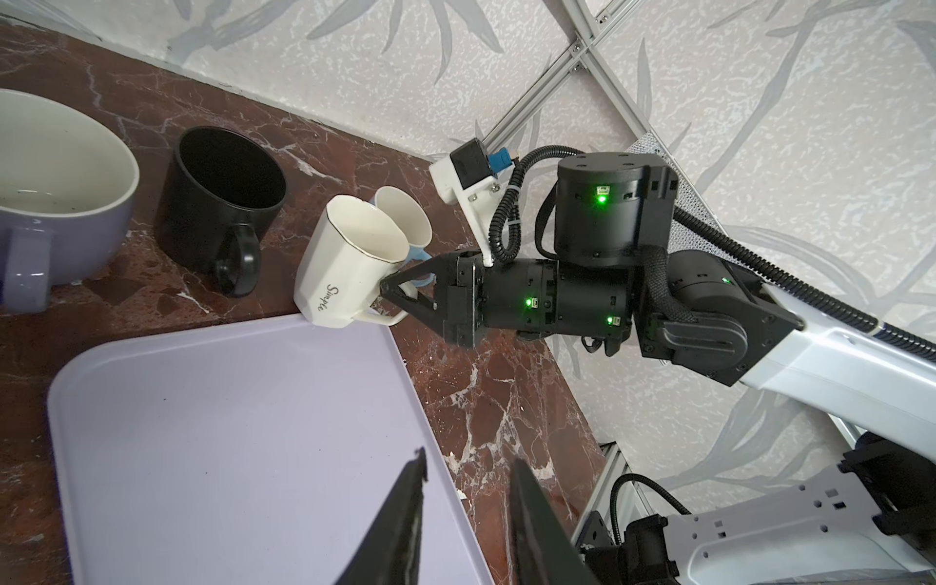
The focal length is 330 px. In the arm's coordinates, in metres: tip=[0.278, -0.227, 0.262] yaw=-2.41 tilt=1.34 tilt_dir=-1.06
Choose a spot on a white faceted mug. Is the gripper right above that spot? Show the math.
White faceted mug: pixel (344, 264)
Spot straight below the gripper: (219, 571)
Gap right in the image ≈ -0.020 m, ignoring height (the point only appears right of the landing spot because of the viewpoint)
Gap up in the image ≈ 0.184 m
Image right, in the arm's axes = (cos(yaw), sin(yaw)) = (cos(-2.41), sin(-2.41)) = (-0.744, -0.668)
Image up, in the arm's axes = (-sin(yaw), cos(yaw)) = (0.668, -0.744)
Move = gap right × image right + gap up × image up = -0.020 × (-0.744, -0.668) + 0.184 × (0.668, -0.744) = (0.138, -0.124) m
Goal = tip + move = (0.278, -0.227) + (0.138, -0.124) = (0.416, -0.351) m
Length of the move = √(0.138² + (-0.124)²) = 0.186 m
Lined up (within 0.02 m)? 0.186 ≥ 0.02, so no
